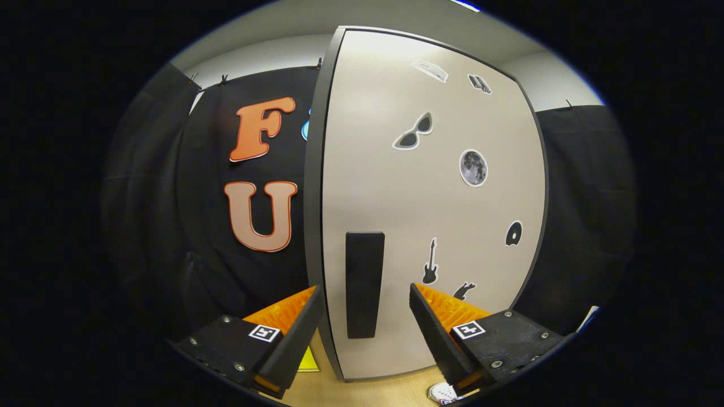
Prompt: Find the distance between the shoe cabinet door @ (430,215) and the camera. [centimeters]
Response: 18.8cm

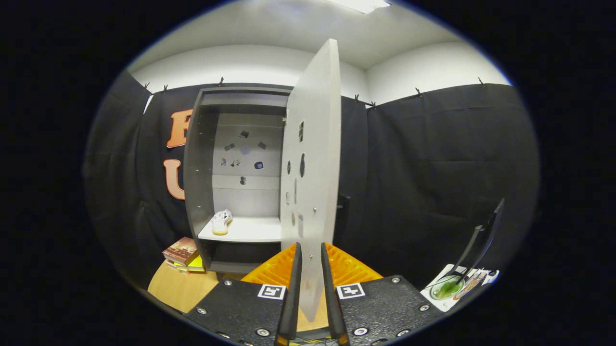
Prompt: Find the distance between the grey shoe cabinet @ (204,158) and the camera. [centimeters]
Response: 56.5cm

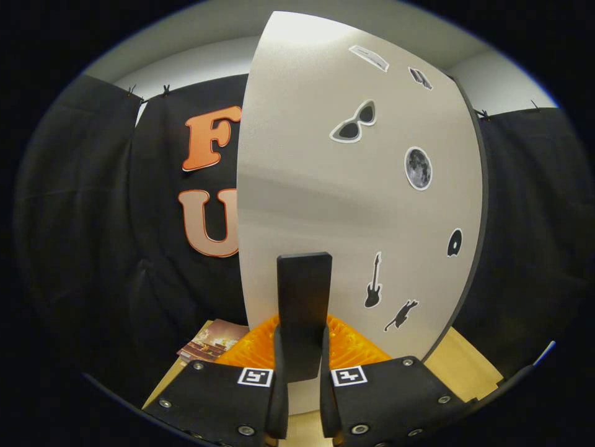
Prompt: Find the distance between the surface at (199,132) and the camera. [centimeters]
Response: 75.2cm

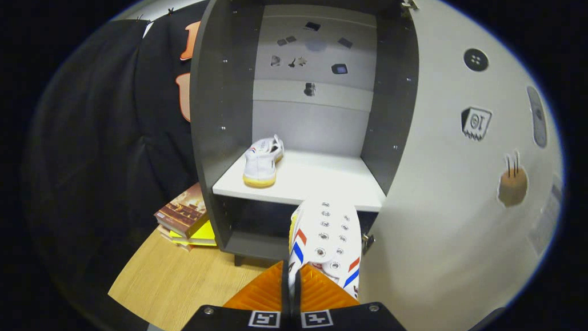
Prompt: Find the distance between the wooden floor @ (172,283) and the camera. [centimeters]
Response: 36.4cm

